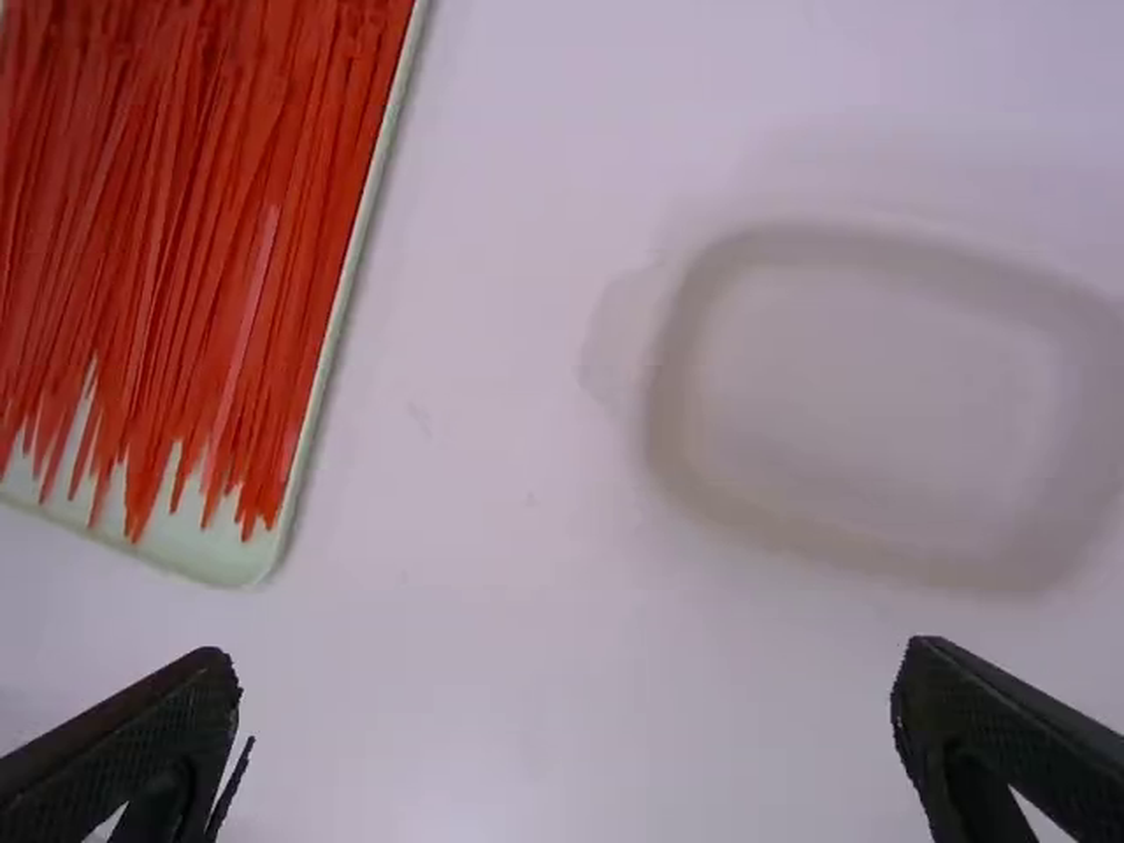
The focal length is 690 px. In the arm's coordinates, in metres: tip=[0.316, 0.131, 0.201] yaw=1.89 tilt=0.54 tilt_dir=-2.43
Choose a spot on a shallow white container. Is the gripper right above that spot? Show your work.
Shallow white container: pixel (826, 529)
Where the gripper would land: (681, 523)
Offset right in the image: about 0.064 m
Offset up in the image: about -0.002 m
Image right, in the arm's axes = (cos(yaw), sin(yaw)) = (cos(1.89), sin(1.89)) = (-0.314, 0.949)
Image up, in the arm's axes = (-sin(yaw), cos(yaw)) = (-0.949, -0.314)
Move = offset right * image right + offset up * image up = 0.064 * (-0.314, 0.949) + (-0.002) * (-0.949, -0.314) = (-0.018, 0.061) m
Goal = tip + move = (0.316, 0.131) + (-0.018, 0.061) = (0.298, 0.192) m
Length of the move = sqrt((-0.018)^2 + 0.061^2) = 0.064 m
Lined up (within 0.02 m)? 0.064 >= 0.02, so no
